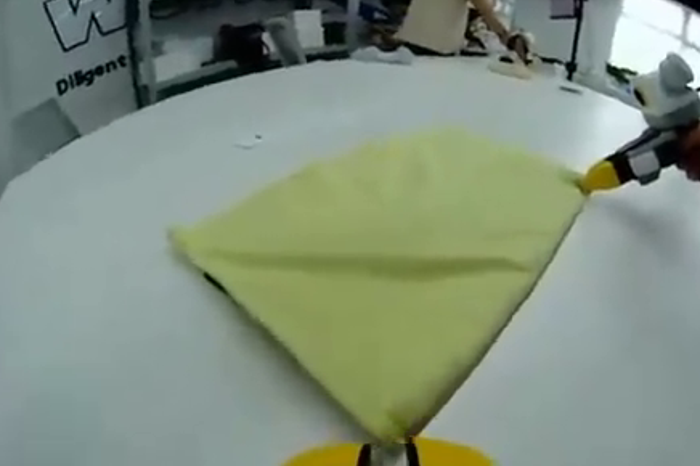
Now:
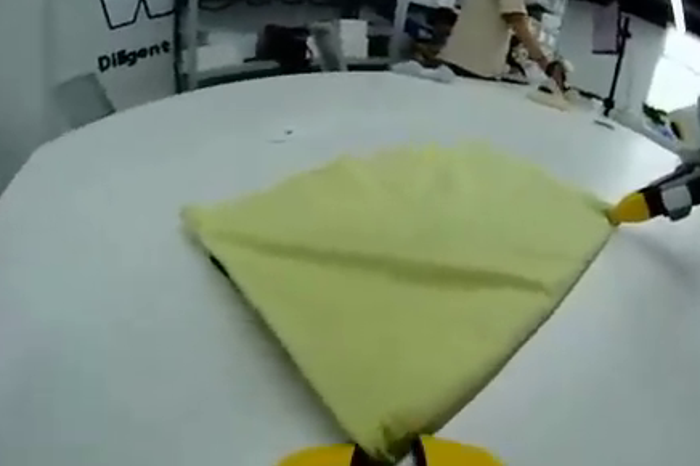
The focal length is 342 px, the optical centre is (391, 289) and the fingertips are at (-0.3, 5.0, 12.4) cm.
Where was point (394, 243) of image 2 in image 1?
[377, 242]
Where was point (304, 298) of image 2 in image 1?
[300, 304]
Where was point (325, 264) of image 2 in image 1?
[315, 269]
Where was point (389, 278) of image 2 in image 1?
[377, 277]
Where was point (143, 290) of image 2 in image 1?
[143, 316]
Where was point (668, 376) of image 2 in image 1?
[650, 338]
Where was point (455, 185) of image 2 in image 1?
[427, 174]
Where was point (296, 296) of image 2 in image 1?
[292, 304]
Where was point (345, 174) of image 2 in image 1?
[320, 176]
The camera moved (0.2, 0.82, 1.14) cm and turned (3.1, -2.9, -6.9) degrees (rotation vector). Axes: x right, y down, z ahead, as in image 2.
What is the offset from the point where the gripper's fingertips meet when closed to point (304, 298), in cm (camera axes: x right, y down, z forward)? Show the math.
In image 1: (300, 304)
Lens distortion: small
Without the rotation = (300, 304) rotated by (-3.1, 2.9, 6.9) degrees = (316, 312)
Parallax in y = 312 − 298 = 14 px
Pixels from centre = 312 − 289 = 23 px
Depth = (focal length × move down − pixels from centre × move ahead) / parallax = (342 × 0.82 − 23 × 1.14) / 14 = (280.44 − 26.22) / 14 = 254.22 / 14 = 18.2 cm
Right of the camera = (x − centre x) × depth / focal length = (304 − 391) × 18.2 / 342 = -4.6 cm
Down from the camera = (y − centre y) × depth / focal length = (298 − 289) × 18.2 / 342 = 0.5 cm
Offset = (right, down, depth) − fingertips = (-4.6, 0.5, 18.2) − (-0.3, 5.0, 12.4) = (-4.3, -4.5, 5.8) cm
Would the fingertips close on that exact spot? no
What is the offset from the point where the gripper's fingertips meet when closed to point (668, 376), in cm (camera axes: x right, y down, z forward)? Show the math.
In image 1: (650, 338)
Lens distortion: too large to triangulate
Estimated depth ≈ 16.2 cm
Right of the camera ≈ 18.1 cm
Down from the camera ≈ 5.7 cm
Offset = (right, down, depth) − fingertips = (18.1, 5.7, 16.2) − (-0.3, 5.0, 12.4) = (18.4, 0.7, 3.8) cm
Would the fingertips close on that exact spot? no
